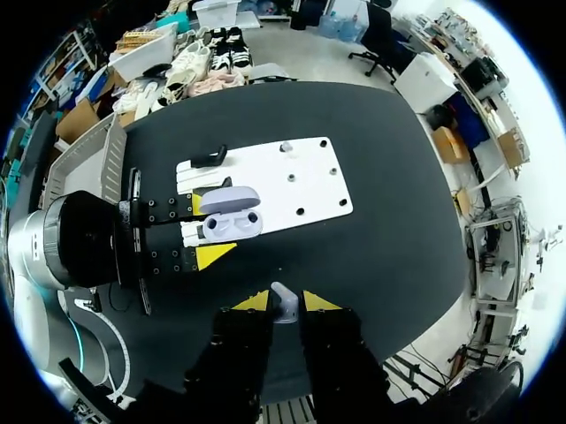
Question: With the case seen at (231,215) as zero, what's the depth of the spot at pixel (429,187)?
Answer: It's 0.234 meters deeper.

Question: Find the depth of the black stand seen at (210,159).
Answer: The black stand seen at (210,159) sits about 0.279 meters away.

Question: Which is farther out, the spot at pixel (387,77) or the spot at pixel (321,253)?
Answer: It would be the spot at pixel (387,77).

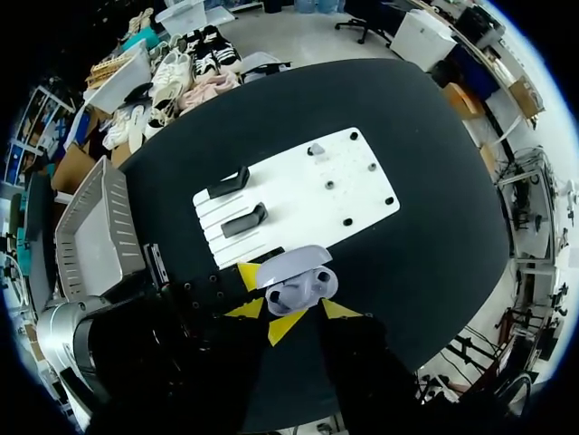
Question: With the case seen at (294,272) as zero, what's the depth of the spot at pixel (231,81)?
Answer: It's 0.369 meters deeper.

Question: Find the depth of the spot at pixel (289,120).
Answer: The spot at pixel (289,120) sits about 0.293 meters away.

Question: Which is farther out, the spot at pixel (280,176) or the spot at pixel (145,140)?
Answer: It would be the spot at pixel (145,140).

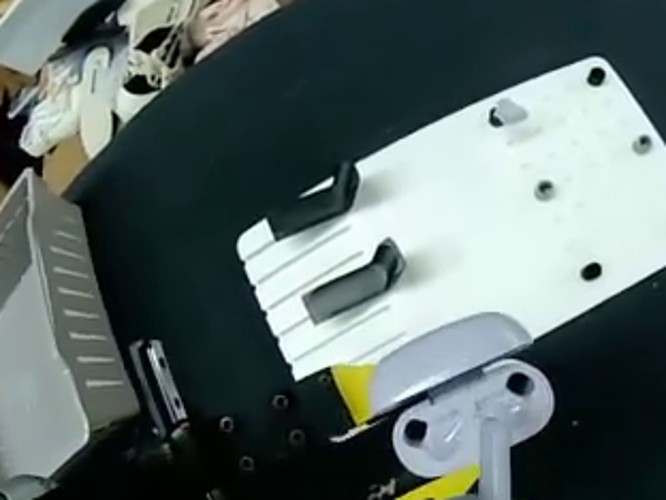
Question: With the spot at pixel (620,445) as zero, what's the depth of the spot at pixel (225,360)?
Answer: It's 0.099 meters deeper.

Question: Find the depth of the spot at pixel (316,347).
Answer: The spot at pixel (316,347) sits about 0.293 meters away.

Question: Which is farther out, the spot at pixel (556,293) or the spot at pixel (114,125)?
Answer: It would be the spot at pixel (114,125).

